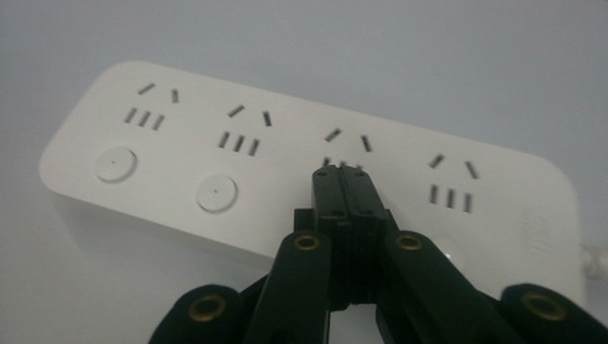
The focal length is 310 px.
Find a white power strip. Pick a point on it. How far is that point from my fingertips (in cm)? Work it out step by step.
Where the fingertips would meet: pixel (328, 190), depth ≈ 11.2 cm
White power strip: pixel (191, 151), depth ≈ 12.4 cm
Forward = object depth - fingertip depth = 12.4 - 11.2 = 1.2 cm
Right of the fingertips ≈ -5.3 cm
Down from the fingertips ≈ -1.5 cm
Distance = sqrt(forward^2 + right^2 + down^2) = sqrt(1.2^2 + (-5.3)^2 + (-1.5)^2) = 5.6 cm
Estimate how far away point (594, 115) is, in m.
0.171
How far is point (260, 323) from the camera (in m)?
0.048
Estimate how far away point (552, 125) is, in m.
0.168
